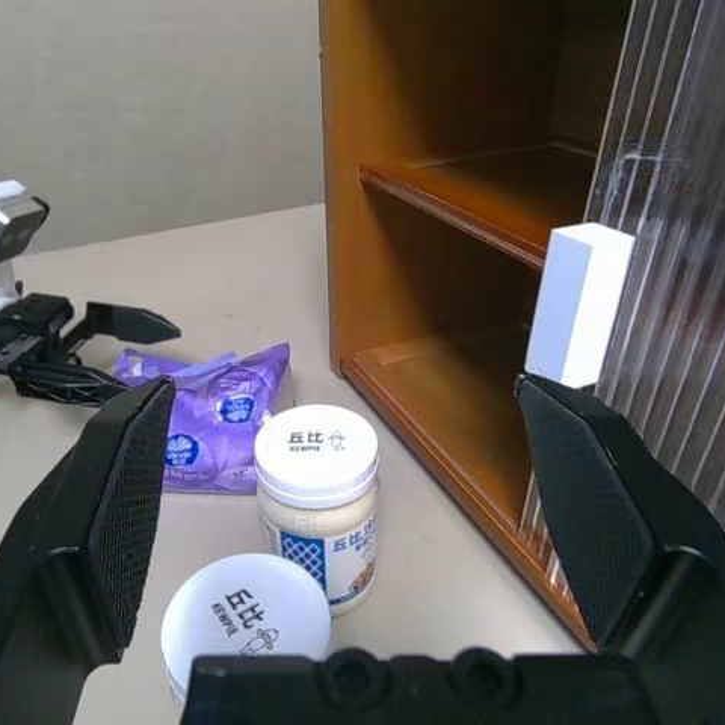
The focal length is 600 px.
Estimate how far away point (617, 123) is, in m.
0.171
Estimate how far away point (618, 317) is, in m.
0.187
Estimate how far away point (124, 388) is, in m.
0.359
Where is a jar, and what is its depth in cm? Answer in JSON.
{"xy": [316, 452], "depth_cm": 23.9}
